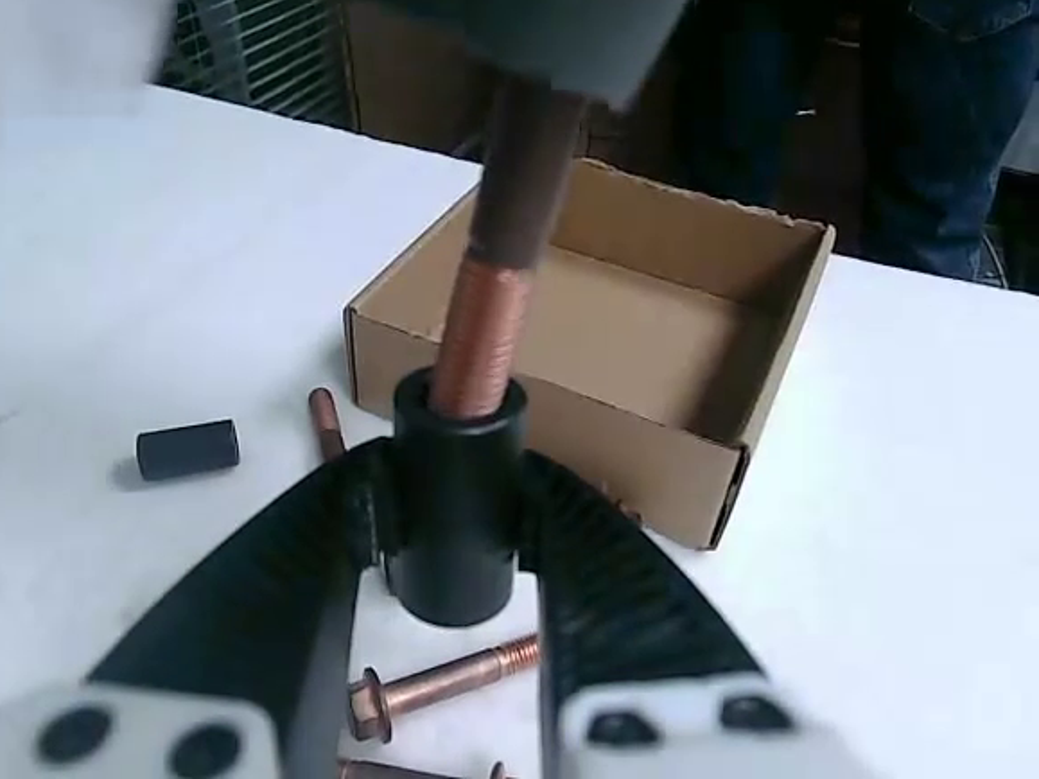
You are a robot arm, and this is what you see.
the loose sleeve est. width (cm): 1.9
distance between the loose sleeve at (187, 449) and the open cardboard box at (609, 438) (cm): 15.2
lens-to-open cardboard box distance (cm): 27.1
